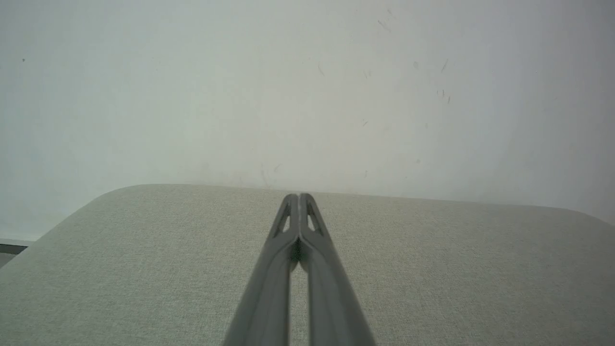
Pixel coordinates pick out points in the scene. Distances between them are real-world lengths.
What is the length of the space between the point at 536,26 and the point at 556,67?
117 mm

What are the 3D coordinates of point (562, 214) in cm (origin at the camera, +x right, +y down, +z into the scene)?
(46.2, 8.7, 40.0)

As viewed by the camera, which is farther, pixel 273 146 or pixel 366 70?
pixel 273 146

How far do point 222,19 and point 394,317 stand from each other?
20.73 inches

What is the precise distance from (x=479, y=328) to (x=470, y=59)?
49.7 cm

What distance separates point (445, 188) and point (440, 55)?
345 millimetres

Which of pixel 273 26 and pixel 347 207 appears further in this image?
pixel 273 26

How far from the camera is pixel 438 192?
0.64m

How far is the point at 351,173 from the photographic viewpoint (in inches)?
23.75

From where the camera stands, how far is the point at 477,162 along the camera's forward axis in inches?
23.67

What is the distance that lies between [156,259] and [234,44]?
0.39 meters

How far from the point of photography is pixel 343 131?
54.7 cm

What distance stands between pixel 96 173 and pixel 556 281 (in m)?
0.90

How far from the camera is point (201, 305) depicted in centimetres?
22.3

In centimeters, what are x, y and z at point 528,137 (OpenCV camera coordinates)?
(55.8, -7.3, 57.1)

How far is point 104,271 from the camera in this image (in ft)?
0.84

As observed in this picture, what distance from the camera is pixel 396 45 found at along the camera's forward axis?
0.47 meters

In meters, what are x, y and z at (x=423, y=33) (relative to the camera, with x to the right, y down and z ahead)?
(0.230, -0.262, 0.456)

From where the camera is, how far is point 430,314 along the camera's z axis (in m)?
0.22

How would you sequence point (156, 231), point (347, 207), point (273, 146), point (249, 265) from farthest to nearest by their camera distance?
point (273, 146) > point (347, 207) > point (156, 231) > point (249, 265)

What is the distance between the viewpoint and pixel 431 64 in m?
0.48

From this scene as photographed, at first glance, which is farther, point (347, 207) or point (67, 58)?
point (67, 58)

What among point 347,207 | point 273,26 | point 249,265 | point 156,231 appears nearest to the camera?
point 249,265
